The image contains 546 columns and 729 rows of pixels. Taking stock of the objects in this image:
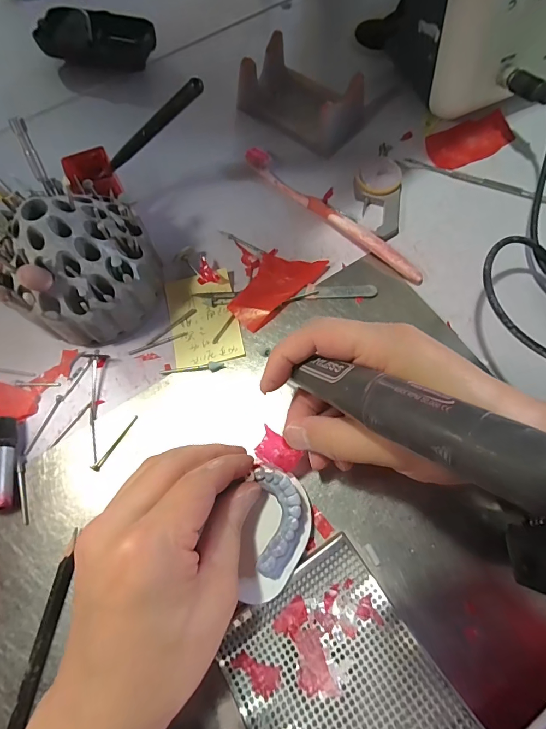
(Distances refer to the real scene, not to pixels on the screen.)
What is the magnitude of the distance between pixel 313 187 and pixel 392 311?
0.14m

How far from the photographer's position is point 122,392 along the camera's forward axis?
27.8 centimetres

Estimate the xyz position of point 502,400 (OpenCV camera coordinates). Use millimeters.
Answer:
(106, 17, 179)

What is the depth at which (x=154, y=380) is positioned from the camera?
11.07 inches

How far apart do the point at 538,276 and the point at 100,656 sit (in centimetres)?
36.1

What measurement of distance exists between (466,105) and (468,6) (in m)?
0.07

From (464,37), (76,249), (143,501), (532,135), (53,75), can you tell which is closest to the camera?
(143,501)

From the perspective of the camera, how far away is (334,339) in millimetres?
189

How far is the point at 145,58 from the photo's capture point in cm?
37.2

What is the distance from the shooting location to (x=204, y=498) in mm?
180

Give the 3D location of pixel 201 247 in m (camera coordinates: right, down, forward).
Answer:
(-0.059, -0.096, 0.317)

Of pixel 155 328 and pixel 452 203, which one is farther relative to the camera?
pixel 452 203

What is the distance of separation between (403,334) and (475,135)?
28.4 centimetres

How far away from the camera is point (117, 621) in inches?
5.83

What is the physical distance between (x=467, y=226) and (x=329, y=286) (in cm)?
13.2

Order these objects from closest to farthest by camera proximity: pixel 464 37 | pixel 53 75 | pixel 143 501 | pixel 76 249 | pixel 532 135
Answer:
1. pixel 143 501
2. pixel 76 249
3. pixel 464 37
4. pixel 532 135
5. pixel 53 75

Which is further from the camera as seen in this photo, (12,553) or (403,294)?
(403,294)

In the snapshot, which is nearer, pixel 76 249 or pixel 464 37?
pixel 76 249

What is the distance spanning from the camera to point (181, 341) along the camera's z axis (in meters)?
0.29

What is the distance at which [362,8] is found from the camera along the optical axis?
41.3 cm

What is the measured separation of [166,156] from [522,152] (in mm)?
319

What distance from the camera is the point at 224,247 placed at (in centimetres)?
31.7

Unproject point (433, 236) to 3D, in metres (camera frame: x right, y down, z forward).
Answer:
(0.133, -0.106, 0.320)
